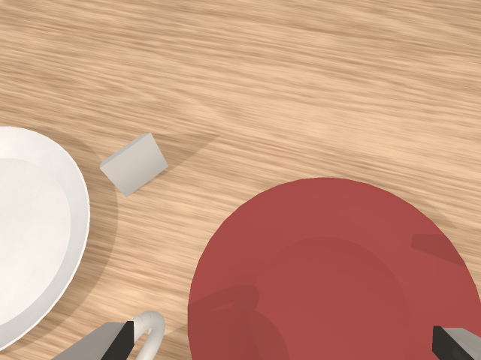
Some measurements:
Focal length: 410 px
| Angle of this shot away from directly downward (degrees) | 24 |
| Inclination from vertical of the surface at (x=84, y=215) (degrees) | 50 |
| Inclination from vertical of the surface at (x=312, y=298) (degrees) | 90 |
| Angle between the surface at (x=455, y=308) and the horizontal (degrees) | 23 |
